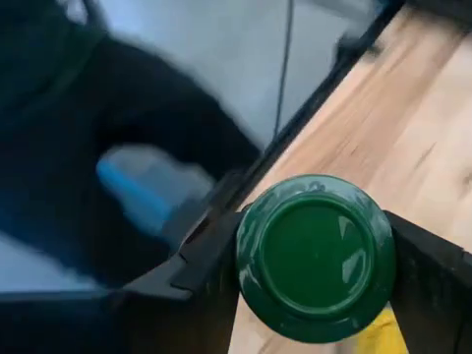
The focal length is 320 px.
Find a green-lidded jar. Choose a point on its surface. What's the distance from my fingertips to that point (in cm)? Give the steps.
Where the fingertips would meet: at (310, 230), depth ≈ 10.9 cm
Green-lidded jar: at (316, 253), depth ≈ 8.0 cm
Ahead = object depth − fingertip depth = 8.0 − 10.9 = -2.9 cm
Right of the fingertips ≈ -0.1 cm
Down from the fingertips ≈ 0.1 cm
Straight-line distance = √(ahead² + right² + down²) = √((-2.9)² + (-0.1)² + 0.1²) = 2.9 cm
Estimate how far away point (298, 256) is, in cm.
8.0
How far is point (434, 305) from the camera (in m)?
0.07
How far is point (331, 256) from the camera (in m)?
0.08
